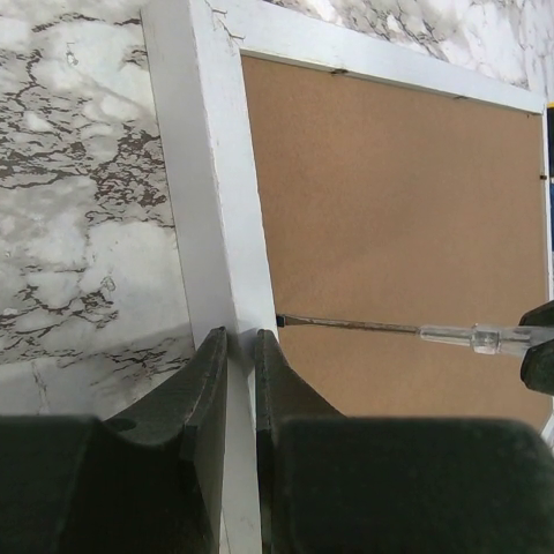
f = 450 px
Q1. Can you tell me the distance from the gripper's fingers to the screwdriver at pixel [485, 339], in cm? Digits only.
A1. 7.5

